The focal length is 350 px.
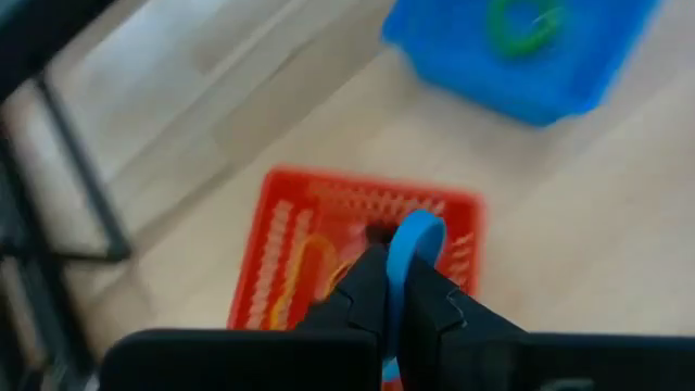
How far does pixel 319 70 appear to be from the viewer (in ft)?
0.870

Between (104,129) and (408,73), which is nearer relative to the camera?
(408,73)

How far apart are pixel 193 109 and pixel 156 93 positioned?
4.4 centimetres

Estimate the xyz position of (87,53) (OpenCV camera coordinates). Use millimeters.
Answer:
(-252, -139, 332)

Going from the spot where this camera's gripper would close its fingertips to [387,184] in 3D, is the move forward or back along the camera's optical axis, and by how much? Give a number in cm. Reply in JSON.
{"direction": "forward", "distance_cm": 6.2}

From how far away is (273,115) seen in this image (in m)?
0.266

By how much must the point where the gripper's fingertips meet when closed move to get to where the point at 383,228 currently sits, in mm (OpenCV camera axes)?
(10, -1, 106)

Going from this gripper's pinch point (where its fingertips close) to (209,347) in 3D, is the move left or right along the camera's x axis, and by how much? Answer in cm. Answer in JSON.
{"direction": "left", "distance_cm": 2.4}

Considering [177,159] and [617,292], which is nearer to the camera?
[617,292]

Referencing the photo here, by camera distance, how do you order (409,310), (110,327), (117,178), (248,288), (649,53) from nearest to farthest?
1. (409,310)
2. (248,288)
3. (649,53)
4. (110,327)
5. (117,178)

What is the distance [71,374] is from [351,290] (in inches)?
10.71

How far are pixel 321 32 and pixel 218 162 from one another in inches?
5.06

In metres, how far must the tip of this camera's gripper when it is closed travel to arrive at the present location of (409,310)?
0.034

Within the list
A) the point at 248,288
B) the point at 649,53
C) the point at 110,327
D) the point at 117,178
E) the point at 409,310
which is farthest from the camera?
the point at 117,178

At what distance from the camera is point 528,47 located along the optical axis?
8.64 inches

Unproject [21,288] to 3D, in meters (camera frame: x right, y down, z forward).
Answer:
(-0.253, 0.069, 0.267)

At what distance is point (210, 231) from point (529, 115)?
8.85 inches

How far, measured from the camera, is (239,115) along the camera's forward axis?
0.274 metres

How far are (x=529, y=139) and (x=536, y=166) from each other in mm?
18

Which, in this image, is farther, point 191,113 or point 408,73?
point 191,113

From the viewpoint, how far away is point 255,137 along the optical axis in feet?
0.871

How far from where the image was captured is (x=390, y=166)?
234mm

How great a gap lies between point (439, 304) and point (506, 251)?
15.6cm

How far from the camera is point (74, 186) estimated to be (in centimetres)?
29.8

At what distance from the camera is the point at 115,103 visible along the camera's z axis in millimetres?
310

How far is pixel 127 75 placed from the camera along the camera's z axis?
0.313m

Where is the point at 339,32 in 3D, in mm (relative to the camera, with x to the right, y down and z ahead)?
(-9, -128, 268)
